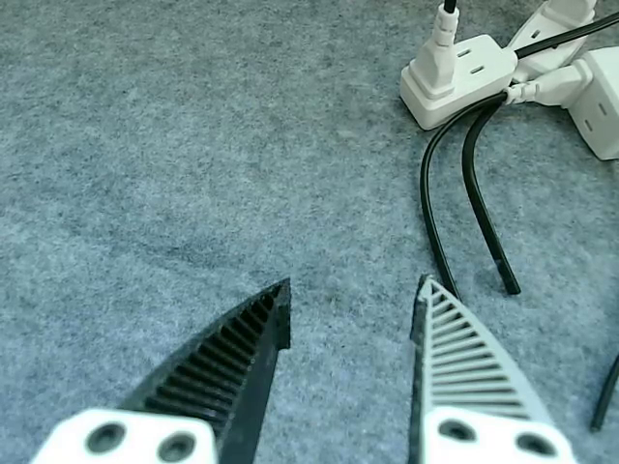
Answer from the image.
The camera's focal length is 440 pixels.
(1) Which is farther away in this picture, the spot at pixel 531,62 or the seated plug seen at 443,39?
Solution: I think the spot at pixel 531,62.
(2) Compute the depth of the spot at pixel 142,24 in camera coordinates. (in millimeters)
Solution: I'd say 270 mm.
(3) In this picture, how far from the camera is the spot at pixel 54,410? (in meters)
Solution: About 0.166 m.
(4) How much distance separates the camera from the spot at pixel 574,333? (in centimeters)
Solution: It's 17.9 cm away.
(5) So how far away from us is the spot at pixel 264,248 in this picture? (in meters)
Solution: Approximately 0.198 m.
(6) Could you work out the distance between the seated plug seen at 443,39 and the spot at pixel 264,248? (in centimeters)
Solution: It comes to 11.9 cm.
